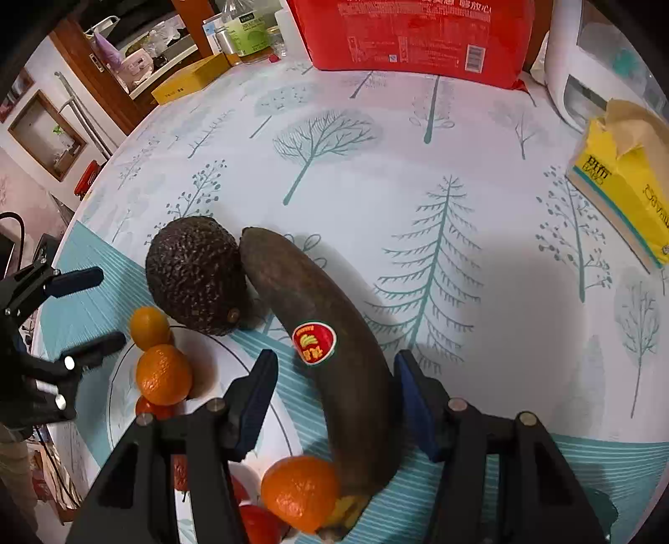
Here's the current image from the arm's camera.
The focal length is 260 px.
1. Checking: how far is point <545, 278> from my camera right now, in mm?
123 mm
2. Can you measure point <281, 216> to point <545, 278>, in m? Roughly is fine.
0.18 m
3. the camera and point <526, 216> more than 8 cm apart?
yes
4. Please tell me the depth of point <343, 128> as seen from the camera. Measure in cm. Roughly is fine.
20 cm
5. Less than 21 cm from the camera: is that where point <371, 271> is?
yes
